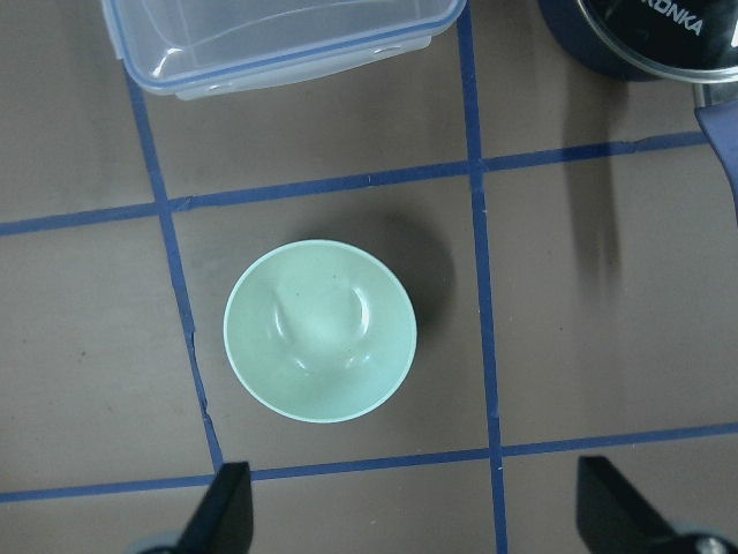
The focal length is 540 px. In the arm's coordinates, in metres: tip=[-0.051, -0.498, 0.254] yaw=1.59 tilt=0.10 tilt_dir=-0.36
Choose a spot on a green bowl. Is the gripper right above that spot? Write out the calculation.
Green bowl: pixel (321, 331)
Spot straight below the gripper: (400, 298)
Gap right in the picture ≈ -0.064 m
Gap up in the picture ≈ -0.039 m
Picture right, in the arm's axes = (cos(yaw), sin(yaw)) = (cos(1.59), sin(1.59)) = (-0.019, 1.000)
Picture up, in the arm's axes = (-sin(yaw), cos(yaw)) = (-1.000, -0.019)
Move = gap right * picture right + gap up * picture up = -0.064 * (-0.019, 1.000) + (-0.039) * (-1.000, -0.019) = (0.040, -0.063) m
Target = tip + move = (-0.051, -0.498) + (0.040, -0.063) = (-0.011, -0.561) m
Distance to move = sqrt(0.040^2 + (-0.063)^2) = 0.075 m
Lined up (within 0.02 m)? 0.075 >= 0.02, so no
